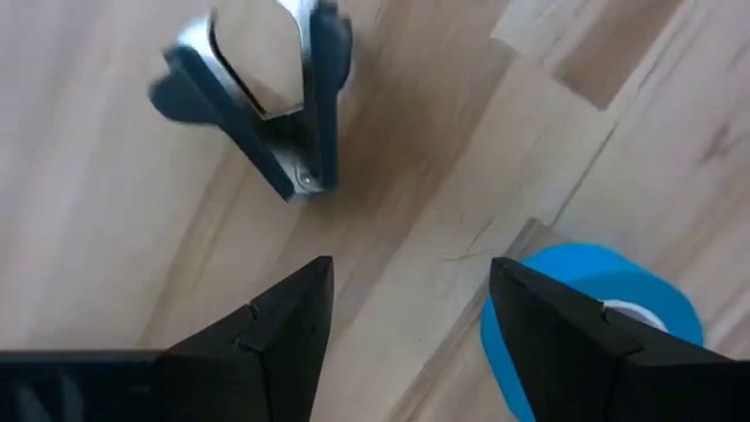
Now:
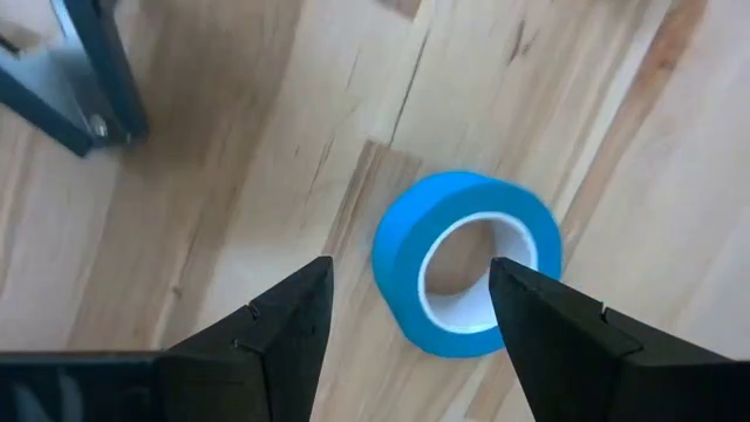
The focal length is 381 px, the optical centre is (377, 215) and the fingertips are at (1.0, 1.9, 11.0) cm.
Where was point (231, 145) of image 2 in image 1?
[403, 203]
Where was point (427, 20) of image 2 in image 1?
[617, 114]
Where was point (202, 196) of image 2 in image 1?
[368, 243]
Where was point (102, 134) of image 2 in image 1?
[305, 182]
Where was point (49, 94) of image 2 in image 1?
[277, 148]
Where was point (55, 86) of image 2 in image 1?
[282, 142]
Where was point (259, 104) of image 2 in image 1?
[434, 171]
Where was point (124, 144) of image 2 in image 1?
[317, 192]
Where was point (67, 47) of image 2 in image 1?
[297, 110]
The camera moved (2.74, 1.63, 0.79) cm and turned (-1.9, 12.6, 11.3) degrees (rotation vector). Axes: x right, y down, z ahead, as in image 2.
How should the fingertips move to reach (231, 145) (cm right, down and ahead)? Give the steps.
Same point in image 1: (403, 203)
Lens distortion: small
With the camera's turn undone = (403, 203) rotated by (1.9, -12.6, -11.3) degrees = (315, 194)
Shift in x = 315 - 231 = 84 px
Pixels from centre = 315 - 377 = -62 px
Depth = (focal length · move right - pixels from centre · move ahead) / shift = (381 · 2.74 - (-62) · 0.79) / 84 = (1043.94 - (-48.98)) / 84 = 1092.92 / 84 = 13.0 cm
Right of the camera = (x - centre x) · depth / focal length = (231 - 377) · 13.0 / 381 = -5.0 cm
Down from the camera = (y - centre y) · depth / focal length = (145 - 215) · 13.0 / 381 = -2.4 cm
Offset = (right, down, depth) - fingertips = (-5.0, -2.4, 13.0) - (1.0, 1.9, 11.0) = (-6.0, -4.3, 2.0) cm
If I closed now, would that point be between the fingertips? no
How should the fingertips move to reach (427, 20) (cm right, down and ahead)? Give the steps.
Same point in image 1: (617, 114)
Lens distortion: small
With the camera's turn undone = (617, 114) rotated by (1.9, -12.6, -11.3) degrees = (493, 77)
Shift in x = 493 - 427 = 66 px
Pixels from centre = 493 - 377 = 116 px
Depth = (focal length · move right - pixels from centre · move ahead) / shift = (381 · 2.74 - 116 · 0.79) / 66 = (1043.94 - 91.64) / 66 = 952.3 / 66 = 14.4 cm
Right of the camera = (x - centre x) · depth / focal length = (427 - 377) · 14.4 / 381 = 1.9 cm
Down from the camera = (y - centre y) · depth / focal length = (20 - 215) · 14.4 / 381 = -7.4 cm
Offset = (right, down, depth) - fingertips = (1.9, -7.4, 14.4) - (1.0, 1.9, 11.0) = (0.9, -9.3, 3.4) cm
If I closed now, would that point be between the fingertips? no
